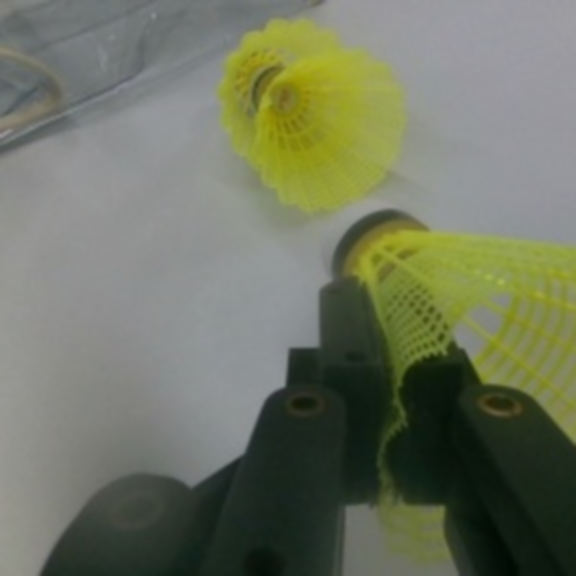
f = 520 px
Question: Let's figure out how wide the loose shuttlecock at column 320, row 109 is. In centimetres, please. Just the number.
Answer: 8.2

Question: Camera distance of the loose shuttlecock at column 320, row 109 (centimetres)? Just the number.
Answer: 23.5

